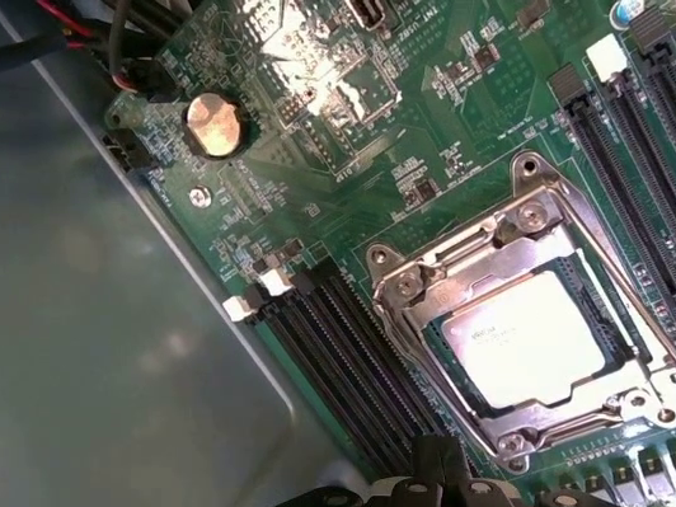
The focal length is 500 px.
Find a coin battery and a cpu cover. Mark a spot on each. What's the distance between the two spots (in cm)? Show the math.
Coin battery: at (214, 122), depth ≈ 16.3 cm
Cpu cover: at (414, 289), depth ≈ 16.4 cm
Offset in the image plane ≈ 8.5 cm
Depth offset = 16.4 − 16.3 = 0.1 cm
Total distance = √(offset in the image plane² + depth offset²) = √(8.5² + 0.1²) = 8.5 cm
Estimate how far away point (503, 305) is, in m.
0.16
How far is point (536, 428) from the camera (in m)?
0.17
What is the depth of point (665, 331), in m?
0.15
